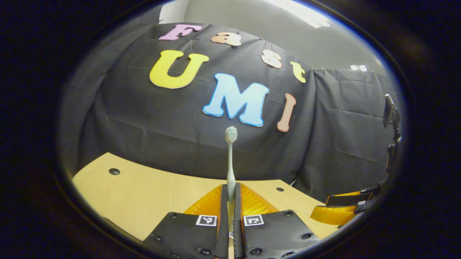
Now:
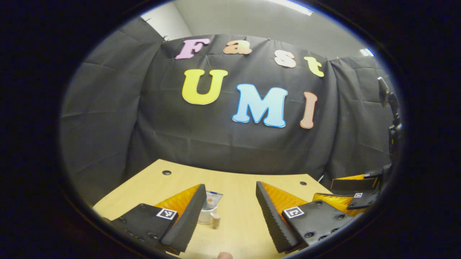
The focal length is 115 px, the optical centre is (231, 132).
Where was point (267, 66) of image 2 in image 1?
[252, 61]
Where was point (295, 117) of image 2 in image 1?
[274, 117]
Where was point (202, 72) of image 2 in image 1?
[181, 54]
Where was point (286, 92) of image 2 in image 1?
[267, 90]
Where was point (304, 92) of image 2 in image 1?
[286, 94]
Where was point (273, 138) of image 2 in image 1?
[247, 138]
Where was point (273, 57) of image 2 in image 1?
[260, 55]
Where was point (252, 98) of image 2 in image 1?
[230, 90]
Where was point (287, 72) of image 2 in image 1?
[271, 71]
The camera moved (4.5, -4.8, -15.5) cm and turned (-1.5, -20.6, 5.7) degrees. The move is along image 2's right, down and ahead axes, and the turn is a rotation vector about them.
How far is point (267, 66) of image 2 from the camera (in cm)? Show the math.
In image 1: (252, 61)
Lens distortion: too large to triangulate
Estimated depth ≈ 76.1 cm
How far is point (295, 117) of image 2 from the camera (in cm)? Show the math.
In image 1: (274, 117)
Lens distortion: too large to triangulate
Estimated depth ≈ 77.5 cm
